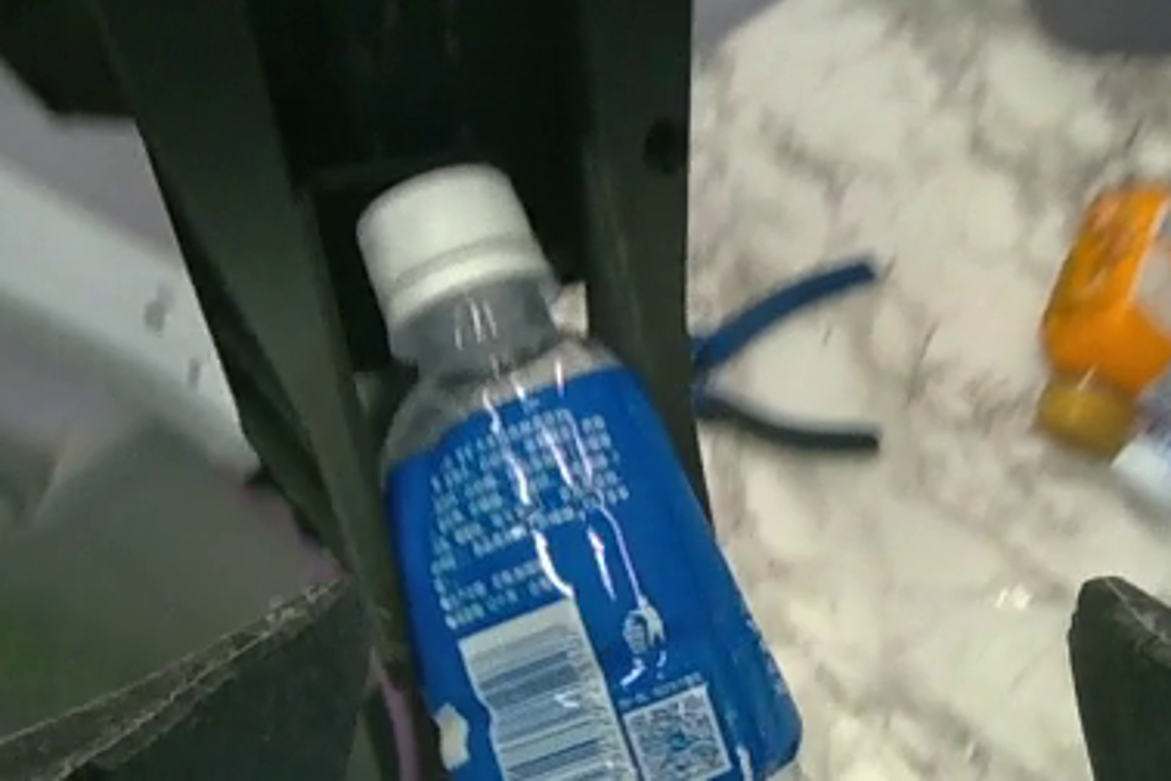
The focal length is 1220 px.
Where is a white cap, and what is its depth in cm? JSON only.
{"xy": [438, 233], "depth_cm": 20.8}
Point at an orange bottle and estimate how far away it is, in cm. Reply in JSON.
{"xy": [1135, 286], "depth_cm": 51.7}
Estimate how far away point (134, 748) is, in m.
0.095
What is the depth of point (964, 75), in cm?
70.9
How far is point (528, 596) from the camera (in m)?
0.184
